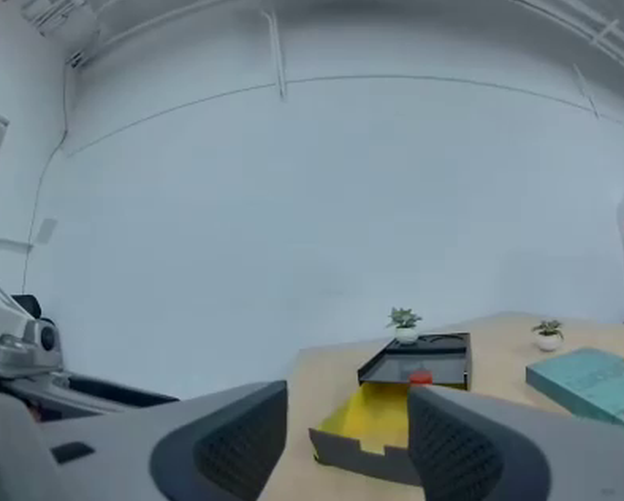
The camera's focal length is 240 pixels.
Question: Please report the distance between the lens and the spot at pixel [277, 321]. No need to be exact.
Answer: Relative to the camera, the spot at pixel [277, 321] sits at a depth of 105 centimeters.

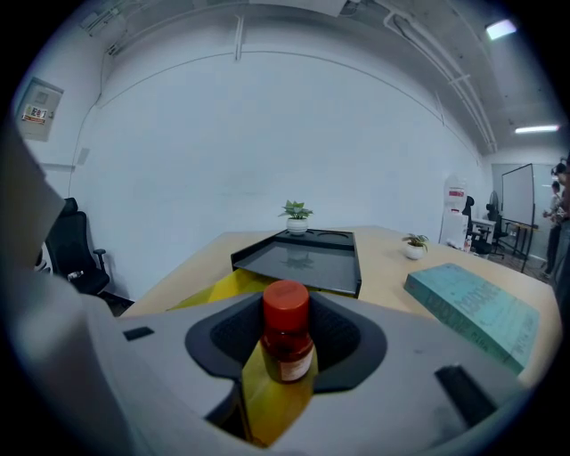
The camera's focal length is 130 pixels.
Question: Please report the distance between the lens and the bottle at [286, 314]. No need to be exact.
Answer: Relative to the camera, the bottle at [286, 314] sits at a depth of 8 centimeters.

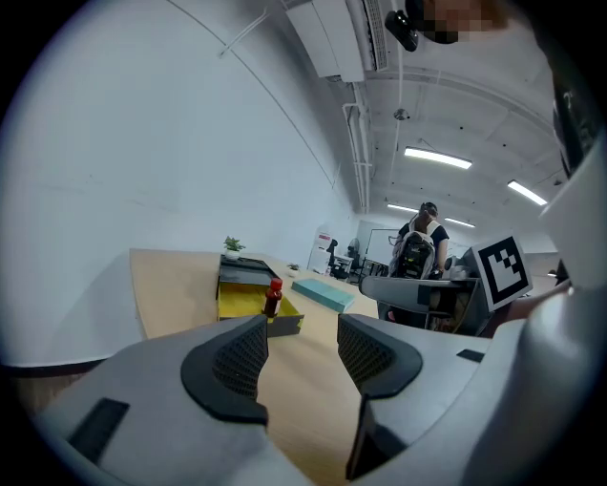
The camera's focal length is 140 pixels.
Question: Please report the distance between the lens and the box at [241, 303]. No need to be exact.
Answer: Relative to the camera, the box at [241, 303] sits at a depth of 40 centimeters.

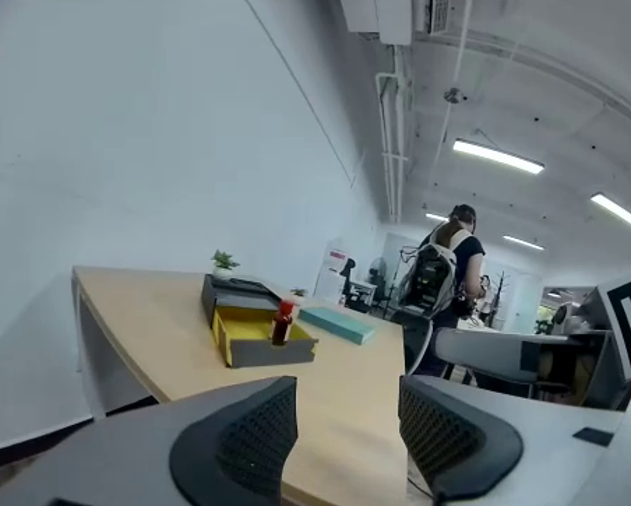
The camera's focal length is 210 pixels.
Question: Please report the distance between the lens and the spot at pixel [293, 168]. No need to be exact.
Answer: Relative to the camera, the spot at pixel [293, 168] sits at a depth of 167 centimeters.

